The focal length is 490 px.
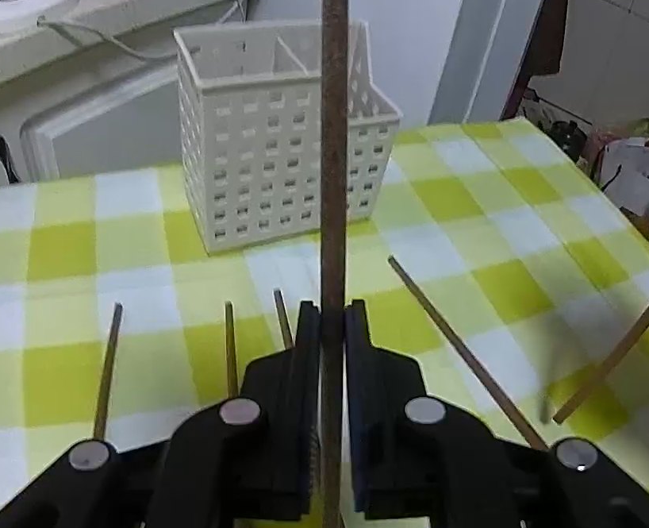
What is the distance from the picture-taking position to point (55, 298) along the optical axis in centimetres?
31.1

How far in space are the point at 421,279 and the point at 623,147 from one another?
1.54m

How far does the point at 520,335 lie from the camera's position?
349mm

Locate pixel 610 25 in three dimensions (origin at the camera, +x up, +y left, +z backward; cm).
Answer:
(102.9, -129.6, -172.9)

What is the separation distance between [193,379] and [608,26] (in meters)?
2.27

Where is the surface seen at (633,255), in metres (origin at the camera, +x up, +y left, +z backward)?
(-0.001, -0.315, -0.430)

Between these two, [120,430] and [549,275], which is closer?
[120,430]

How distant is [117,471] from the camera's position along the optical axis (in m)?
0.07

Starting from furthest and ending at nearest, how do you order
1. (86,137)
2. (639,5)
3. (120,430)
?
(639,5) > (86,137) > (120,430)

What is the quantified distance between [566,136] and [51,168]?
1.81 meters

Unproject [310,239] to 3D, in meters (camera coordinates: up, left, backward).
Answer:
(0.019, 0.011, -0.385)

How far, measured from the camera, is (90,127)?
1.786 feet

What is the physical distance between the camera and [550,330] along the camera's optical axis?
1.164 ft

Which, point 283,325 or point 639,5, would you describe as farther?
point 639,5

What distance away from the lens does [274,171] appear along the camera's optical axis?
0.32 m

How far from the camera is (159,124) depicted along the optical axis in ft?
2.11

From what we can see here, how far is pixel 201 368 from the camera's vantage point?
29.8 cm

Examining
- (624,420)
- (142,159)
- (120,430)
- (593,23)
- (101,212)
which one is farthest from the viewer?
(593,23)

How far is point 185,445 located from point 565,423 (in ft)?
1.01

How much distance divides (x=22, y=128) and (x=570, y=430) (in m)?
0.60

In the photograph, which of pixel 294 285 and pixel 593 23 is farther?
pixel 593 23

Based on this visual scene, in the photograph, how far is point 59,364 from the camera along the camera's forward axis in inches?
10.99

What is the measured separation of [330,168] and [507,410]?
0.27 meters
